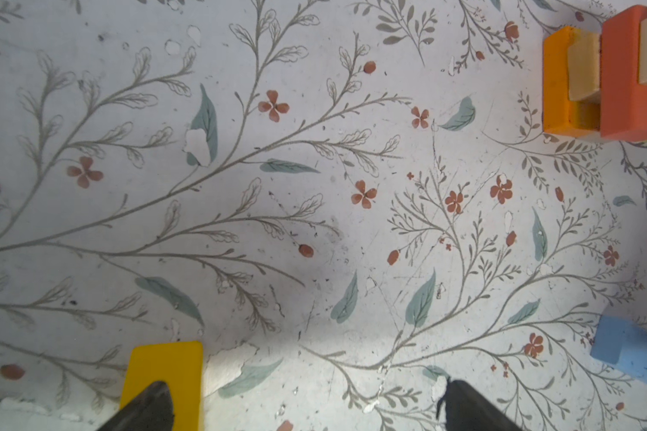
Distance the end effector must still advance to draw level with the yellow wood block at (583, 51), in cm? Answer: 13.0 centimeters
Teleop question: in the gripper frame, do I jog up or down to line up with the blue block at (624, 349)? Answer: Down
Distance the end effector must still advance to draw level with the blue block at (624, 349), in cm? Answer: 7.2 centimeters
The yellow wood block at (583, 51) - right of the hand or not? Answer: Yes
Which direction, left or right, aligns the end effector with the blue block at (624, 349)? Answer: Right
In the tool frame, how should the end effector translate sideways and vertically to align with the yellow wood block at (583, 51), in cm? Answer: 16.0 centimeters to the right, 10.0 centimeters up
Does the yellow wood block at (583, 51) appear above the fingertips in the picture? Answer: Yes
